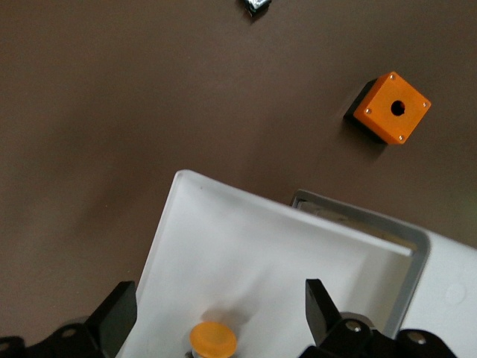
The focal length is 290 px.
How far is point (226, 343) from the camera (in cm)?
24.2
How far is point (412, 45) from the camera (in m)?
0.462
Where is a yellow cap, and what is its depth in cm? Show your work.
Location: (212, 339)
Opposite edges: (190, 339), (235, 339)
Size in pixels = 235 - 190 = 45 px
Physical size ≈ 3.9 cm
Depth = focal length * physical size / size in pixels = 290 * 3.9 / 45 = 25.1 cm
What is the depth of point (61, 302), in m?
0.455
